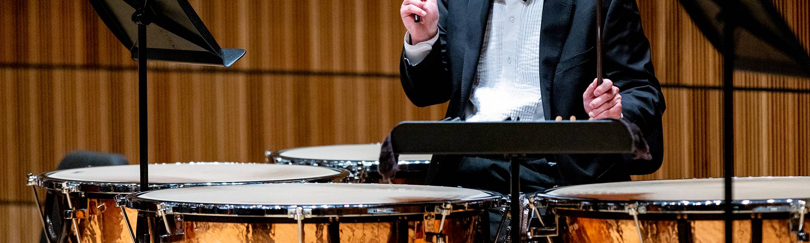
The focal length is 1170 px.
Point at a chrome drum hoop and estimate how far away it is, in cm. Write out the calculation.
Location: (313, 209)
Edges: (125, 206), (501, 203)
Size in pixels = sqrt((501 - 125)**2 + (206 - 203)**2) = 376 px
Physical size ~ 69.2 cm
Distance from the camera = focal length * physical size / size in pixels = 1170 * 69.2 / 376 = 215.3 cm
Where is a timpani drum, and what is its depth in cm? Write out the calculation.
Location: (356, 161)
Edges: (267, 154), (426, 169)
Size in pixels = sqrt((426 - 267)**2 + (169 - 154)**2) = 160 px
Physical size ~ 45.3 cm
Distance from the camera = focal length * physical size / size in pixels = 1170 * 45.3 / 160 = 331.3 cm
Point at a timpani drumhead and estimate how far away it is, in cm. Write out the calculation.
Location: (315, 192)
Edges: (137, 195), (490, 192)
Size in pixels = sqrt((490 - 137)**2 + (195 - 192)**2) = 353 px
Physical size ~ 70.8 cm
Distance from the camera = focal length * physical size / size in pixels = 1170 * 70.8 / 353 = 234.7 cm
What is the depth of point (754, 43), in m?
1.877
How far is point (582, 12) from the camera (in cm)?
286.6
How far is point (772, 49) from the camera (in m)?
1.842
